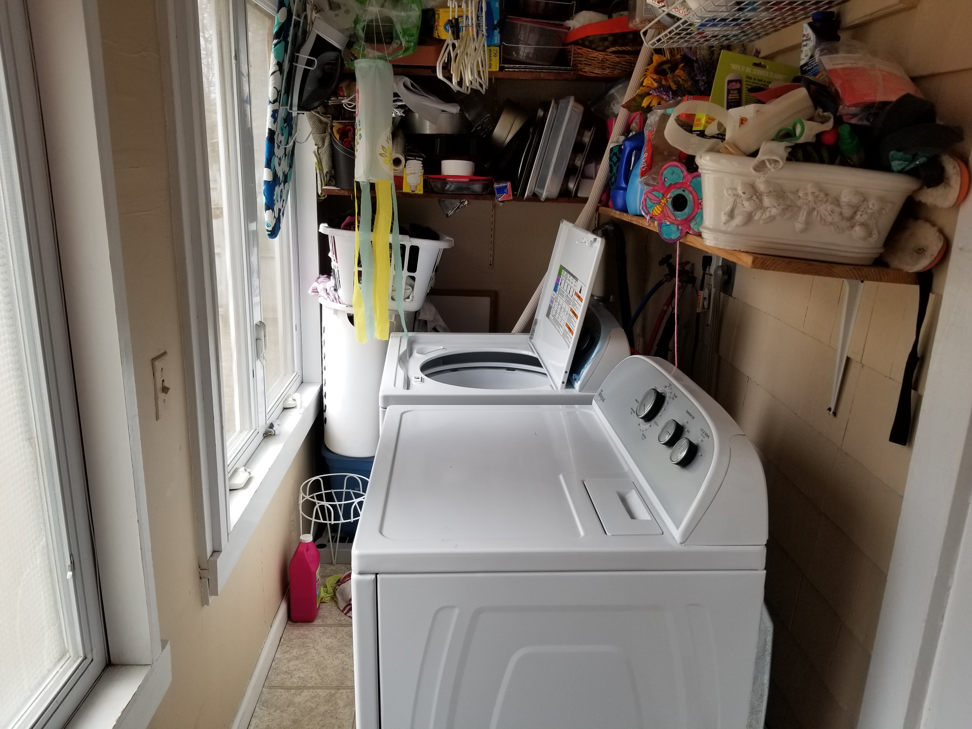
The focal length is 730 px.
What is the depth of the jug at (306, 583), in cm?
249.5
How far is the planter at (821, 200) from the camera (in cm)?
118.4
